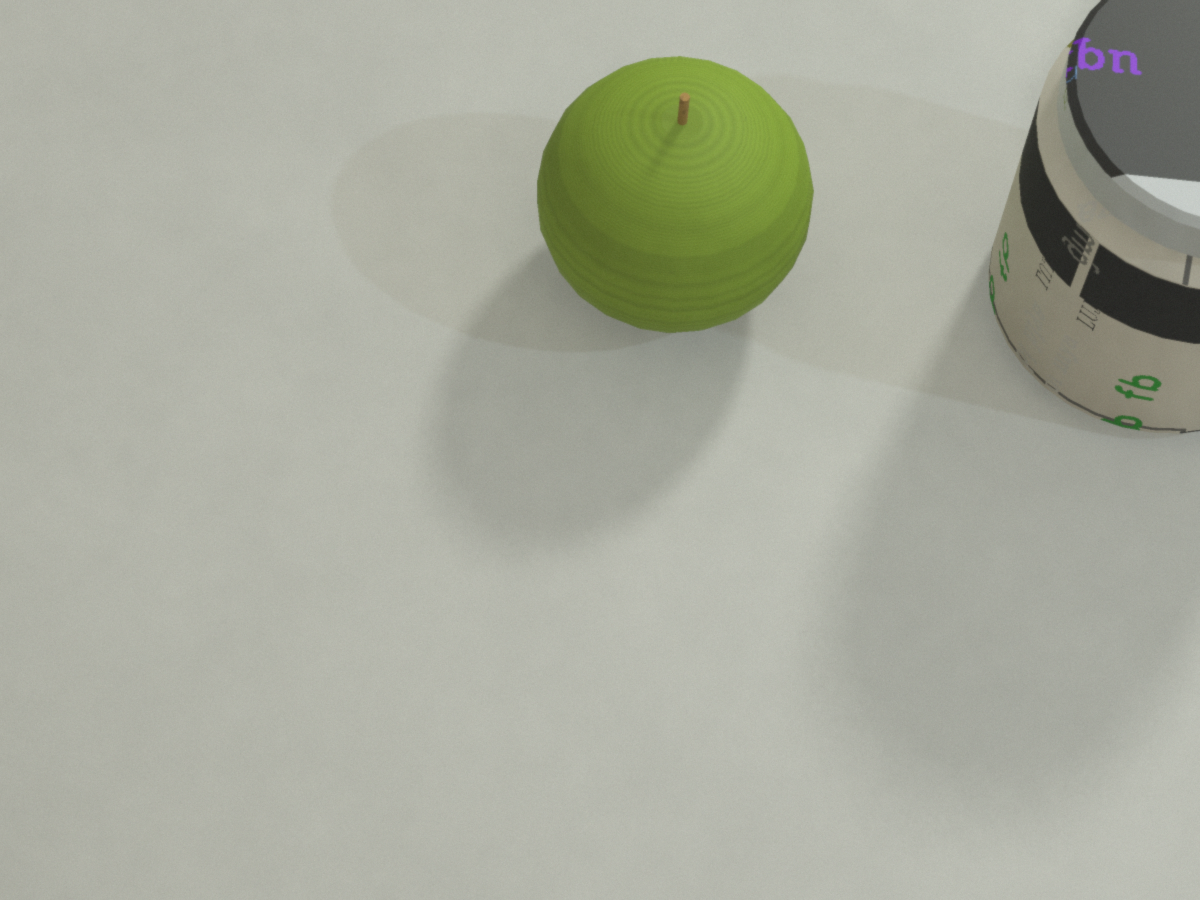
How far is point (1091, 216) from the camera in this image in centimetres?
59.0

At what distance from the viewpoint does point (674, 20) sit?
71.2 centimetres

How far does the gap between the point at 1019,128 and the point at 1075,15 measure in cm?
4.5

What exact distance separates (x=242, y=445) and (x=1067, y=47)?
0.233m

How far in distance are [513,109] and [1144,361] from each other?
0.632 ft

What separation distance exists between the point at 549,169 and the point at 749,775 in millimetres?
161

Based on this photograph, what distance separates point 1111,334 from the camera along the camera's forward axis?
0.614m

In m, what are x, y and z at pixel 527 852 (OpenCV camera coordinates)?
(-0.017, 0.097, 0.594)

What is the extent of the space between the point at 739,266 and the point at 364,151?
0.127 m

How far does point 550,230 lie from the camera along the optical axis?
24.86 inches

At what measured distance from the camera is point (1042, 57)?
71.0cm

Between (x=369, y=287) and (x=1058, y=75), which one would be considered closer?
(x=1058, y=75)

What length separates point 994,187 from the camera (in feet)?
2.257

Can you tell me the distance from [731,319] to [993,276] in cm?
7.5

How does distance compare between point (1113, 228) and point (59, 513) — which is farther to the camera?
point (59, 513)

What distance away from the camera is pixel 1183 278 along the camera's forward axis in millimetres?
584

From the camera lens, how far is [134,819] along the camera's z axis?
0.595 metres

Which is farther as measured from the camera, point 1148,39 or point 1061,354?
point 1061,354

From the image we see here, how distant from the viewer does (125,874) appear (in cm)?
58.8

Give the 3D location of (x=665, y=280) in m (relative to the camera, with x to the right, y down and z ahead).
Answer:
(0.016, -0.042, 0.617)

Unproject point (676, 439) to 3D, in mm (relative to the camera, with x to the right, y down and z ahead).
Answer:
(20, -3, 648)
